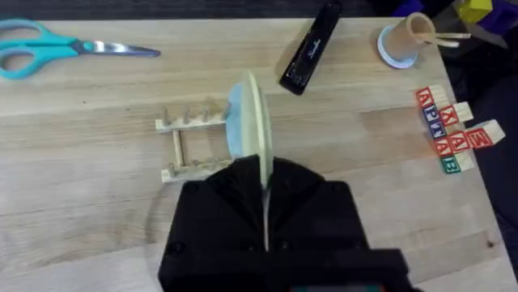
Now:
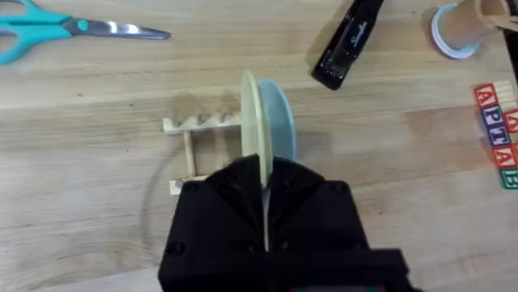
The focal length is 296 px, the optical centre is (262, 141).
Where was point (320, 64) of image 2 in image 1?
[286, 74]
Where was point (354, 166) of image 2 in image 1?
[318, 157]
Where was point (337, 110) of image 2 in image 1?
[301, 112]
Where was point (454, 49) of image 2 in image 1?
[397, 61]
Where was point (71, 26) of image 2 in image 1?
[78, 46]
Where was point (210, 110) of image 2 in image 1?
[194, 112]
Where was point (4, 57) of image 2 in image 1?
[21, 72]
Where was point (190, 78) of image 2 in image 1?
[177, 87]
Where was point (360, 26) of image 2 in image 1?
[315, 42]
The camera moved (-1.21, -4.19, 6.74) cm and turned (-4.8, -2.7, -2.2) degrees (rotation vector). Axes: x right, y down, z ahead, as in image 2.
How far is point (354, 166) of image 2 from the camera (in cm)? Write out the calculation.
Same point in image 1: (318, 157)
Lens distortion: small
Without the rotation = (318, 157) rotated by (4.8, 2.7, 2.2) degrees = (332, 135)
Shift in y = 135 − 166 = -31 px
Pixels from centre = 135 − 141 = -6 px
Depth = (focal length × move down − pixels from centre × move ahead) ÷ shift = (296 × (-4.19) − (-6) × 6.74) ÷ (-31) = (-1240.24 − (-40.44)) ÷ (-31) = -1199.8 ÷ (-31) = 38.7 cm
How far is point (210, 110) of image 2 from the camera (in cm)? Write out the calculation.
Same point in image 1: (194, 112)
Lens distortion: small
Without the rotation = (194, 112) rotated by (4.8, 2.7, 2.2) degrees = (209, 85)
Shift in y = 85 − 110 = -25 px
Pixels from centre = 85 − 141 = -56 px
Depth = (focal length × move down − pixels from centre × move ahead) ÷ shift = (296 × (-4.19) − (-56) × 6.74) ÷ (-25) = (-1240.24 − (-377.44)) ÷ (-25) = -862.8 ÷ (-25) = 34.5 cm
